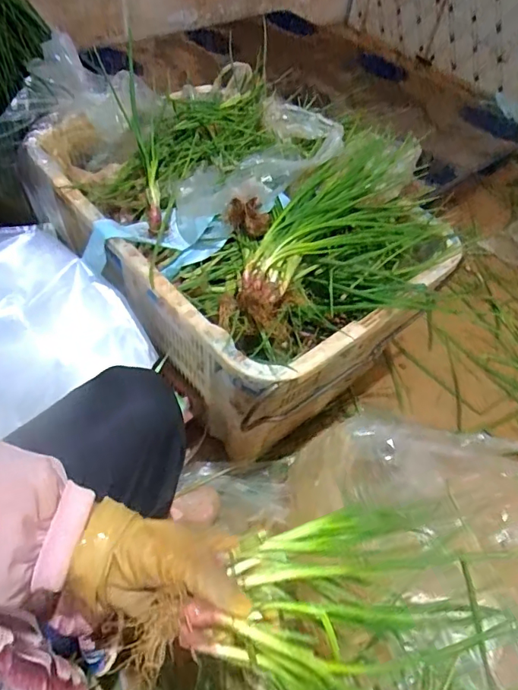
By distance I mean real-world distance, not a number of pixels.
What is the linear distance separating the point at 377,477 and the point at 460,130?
1287 mm

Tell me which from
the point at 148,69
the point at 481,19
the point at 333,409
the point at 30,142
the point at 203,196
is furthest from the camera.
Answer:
the point at 481,19

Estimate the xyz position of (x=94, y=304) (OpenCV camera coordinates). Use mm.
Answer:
(-275, -70, 806)

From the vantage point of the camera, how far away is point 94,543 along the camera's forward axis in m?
0.342

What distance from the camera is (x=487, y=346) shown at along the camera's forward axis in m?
1.125

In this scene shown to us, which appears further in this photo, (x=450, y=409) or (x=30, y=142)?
(x=450, y=409)

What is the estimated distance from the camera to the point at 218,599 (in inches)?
12.84

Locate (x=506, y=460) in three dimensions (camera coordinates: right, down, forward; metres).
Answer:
(0.434, 0.199, 0.903)

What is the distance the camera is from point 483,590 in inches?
32.44

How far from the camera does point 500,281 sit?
4.225 ft

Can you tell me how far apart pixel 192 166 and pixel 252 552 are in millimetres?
590

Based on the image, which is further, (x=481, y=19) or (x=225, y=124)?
(x=481, y=19)

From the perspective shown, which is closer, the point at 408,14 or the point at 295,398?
the point at 295,398

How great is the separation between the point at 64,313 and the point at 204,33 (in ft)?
4.570

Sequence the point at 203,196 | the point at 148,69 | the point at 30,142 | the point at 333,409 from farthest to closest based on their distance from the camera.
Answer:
the point at 148,69 → the point at 333,409 → the point at 30,142 → the point at 203,196

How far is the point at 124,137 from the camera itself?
845 millimetres

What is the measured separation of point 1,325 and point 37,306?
6.5 centimetres

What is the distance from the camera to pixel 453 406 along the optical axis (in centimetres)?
101.8

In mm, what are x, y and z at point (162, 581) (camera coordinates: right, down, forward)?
(-64, 154, 337)

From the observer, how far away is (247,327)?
66.3 centimetres

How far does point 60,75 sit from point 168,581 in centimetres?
80.0

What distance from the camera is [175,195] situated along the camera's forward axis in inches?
29.11

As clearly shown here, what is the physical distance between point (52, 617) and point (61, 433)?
16.3 cm
